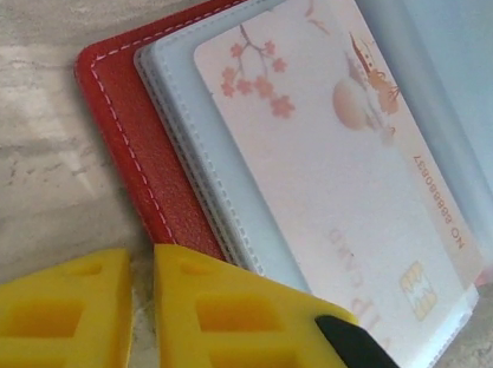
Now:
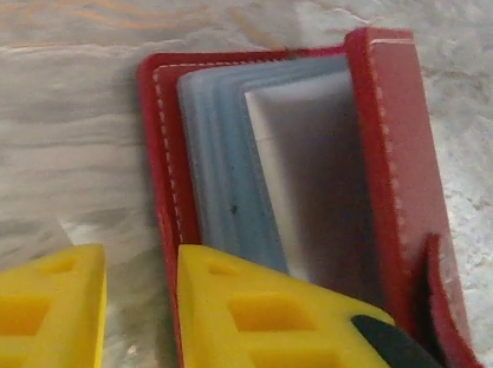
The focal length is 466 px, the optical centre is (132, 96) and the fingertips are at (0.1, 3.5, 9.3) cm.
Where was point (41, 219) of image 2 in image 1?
[79, 137]
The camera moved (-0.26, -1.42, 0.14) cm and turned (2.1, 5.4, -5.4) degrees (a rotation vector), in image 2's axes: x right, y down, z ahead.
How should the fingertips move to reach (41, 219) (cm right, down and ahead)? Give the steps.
Match in image 1: (79, 137)
Lens distortion: small
With the camera's turn undone = (79, 137) rotated by (-2.1, -5.4, 5.4) degrees = (29, 148)
Parallax in y = 148 - 219 = -71 px
Pixels from centre = 148 - 96 = 52 px
Depth = (focal length · move down - pixels from centre · move ahead) / parallax = (466 · (-1.42) - 52 · 0.14) / (-71) = (-661.72 - 7.28) / (-71) = -669 / (-71) = 9.4 cm
Right of the camera = (x - centre x) · depth / focal length = (41 - 132) · 9.4 / 466 = -1.8 cm
Down from the camera = (y - centre y) · depth / focal length = (219 - 96) · 9.4 / 466 = 2.5 cm
Offset = (right, down, depth) - fingertips = (-1.8, 2.5, 9.4) - (0.1, 3.5, 9.3) = (-1.9, -1.0, 0.1) cm
Would closing now pinch that exact spot? maybe
